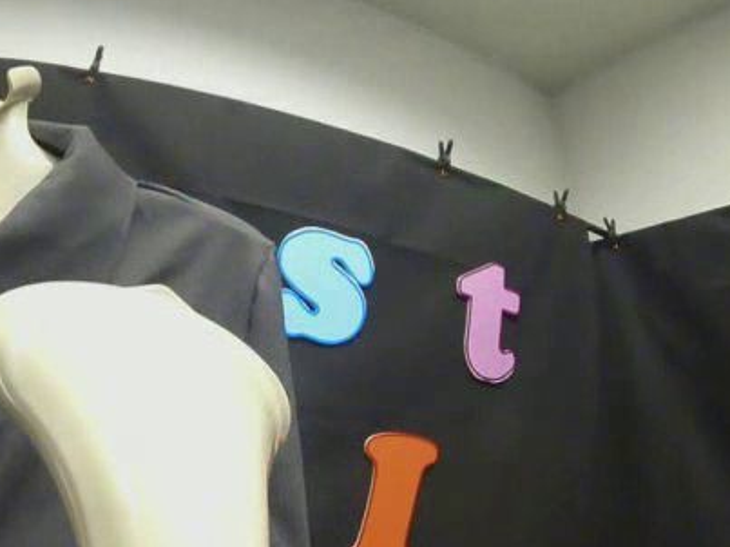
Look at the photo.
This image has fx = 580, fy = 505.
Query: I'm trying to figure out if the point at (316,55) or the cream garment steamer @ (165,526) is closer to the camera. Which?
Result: The cream garment steamer @ (165,526) is the nearer one.
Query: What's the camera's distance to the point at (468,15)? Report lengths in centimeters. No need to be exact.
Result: Depth: 225 centimeters.
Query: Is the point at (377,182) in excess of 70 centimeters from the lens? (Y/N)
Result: Y.
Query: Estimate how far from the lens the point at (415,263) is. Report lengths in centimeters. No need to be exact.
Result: It's roughly 137 centimeters from the lens.
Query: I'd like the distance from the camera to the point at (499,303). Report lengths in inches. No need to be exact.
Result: Maybe 57 inches.
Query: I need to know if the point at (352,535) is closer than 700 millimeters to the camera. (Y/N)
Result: N.
